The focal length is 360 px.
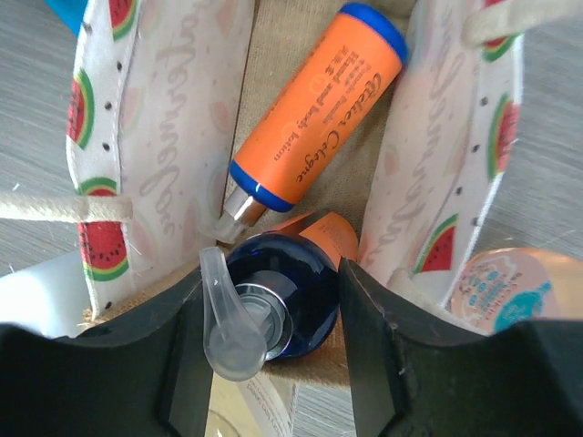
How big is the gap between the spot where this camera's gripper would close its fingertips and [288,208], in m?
0.106

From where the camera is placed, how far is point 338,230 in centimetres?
23.2

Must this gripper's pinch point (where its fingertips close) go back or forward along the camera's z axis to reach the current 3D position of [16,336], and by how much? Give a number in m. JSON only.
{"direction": "back", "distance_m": 0.114}

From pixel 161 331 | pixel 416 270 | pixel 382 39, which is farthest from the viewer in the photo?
pixel 382 39

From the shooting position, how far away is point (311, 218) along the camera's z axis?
22.3 centimetres

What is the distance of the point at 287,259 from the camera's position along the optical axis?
13.9 centimetres

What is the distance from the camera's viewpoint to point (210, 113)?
0.237 meters

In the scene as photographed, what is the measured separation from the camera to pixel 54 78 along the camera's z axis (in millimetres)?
298

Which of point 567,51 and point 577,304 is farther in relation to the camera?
point 567,51

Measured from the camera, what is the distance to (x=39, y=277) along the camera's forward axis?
15.5cm

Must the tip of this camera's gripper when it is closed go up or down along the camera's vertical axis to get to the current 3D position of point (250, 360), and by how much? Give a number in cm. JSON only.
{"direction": "down", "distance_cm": 2.0}

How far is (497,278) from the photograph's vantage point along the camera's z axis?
0.742 ft

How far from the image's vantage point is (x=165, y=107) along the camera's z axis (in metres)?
0.189

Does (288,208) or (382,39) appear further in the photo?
(288,208)

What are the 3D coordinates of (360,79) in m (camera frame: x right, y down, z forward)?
(0.045, -0.087, 0.218)

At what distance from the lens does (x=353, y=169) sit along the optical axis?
11.02 inches

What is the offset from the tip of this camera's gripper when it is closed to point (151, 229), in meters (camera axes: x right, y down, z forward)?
(-0.070, -0.014, 0.042)

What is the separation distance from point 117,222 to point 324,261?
0.317ft

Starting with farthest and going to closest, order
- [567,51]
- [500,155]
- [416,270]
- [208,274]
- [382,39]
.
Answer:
[567,51] > [382,39] > [416,270] > [500,155] > [208,274]

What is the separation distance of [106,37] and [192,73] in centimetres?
6.4

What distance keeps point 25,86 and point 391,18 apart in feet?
1.001

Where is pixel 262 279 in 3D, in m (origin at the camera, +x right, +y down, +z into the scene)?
(-0.009, 0.020, 0.128)

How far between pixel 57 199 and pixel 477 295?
24.3 cm

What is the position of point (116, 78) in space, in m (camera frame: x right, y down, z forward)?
(-0.075, -0.063, 0.156)

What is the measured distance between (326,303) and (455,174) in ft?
0.342

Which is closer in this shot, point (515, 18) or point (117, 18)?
point (515, 18)

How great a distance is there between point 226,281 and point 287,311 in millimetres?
25
